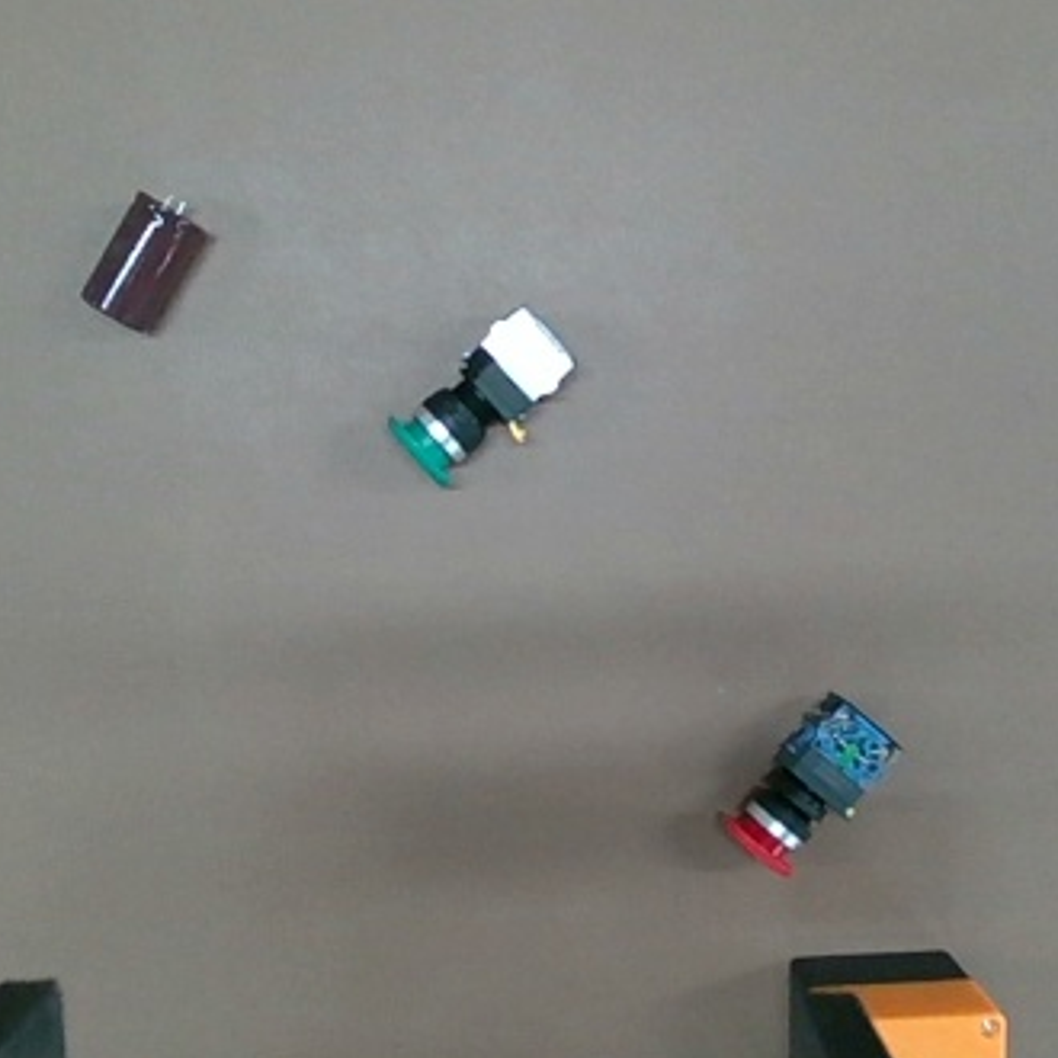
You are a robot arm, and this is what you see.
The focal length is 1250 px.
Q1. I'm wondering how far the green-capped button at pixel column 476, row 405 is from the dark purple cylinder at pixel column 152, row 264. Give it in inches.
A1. 5.7 inches

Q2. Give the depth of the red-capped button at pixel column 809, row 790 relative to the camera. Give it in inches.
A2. 21.4 inches

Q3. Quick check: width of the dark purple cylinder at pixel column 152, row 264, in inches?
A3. 1.3 inches

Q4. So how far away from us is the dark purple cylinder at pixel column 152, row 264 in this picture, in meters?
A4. 0.510 meters

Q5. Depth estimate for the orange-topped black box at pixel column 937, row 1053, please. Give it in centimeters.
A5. 51.7 centimeters

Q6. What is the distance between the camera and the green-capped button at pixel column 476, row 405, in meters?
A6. 0.521 meters

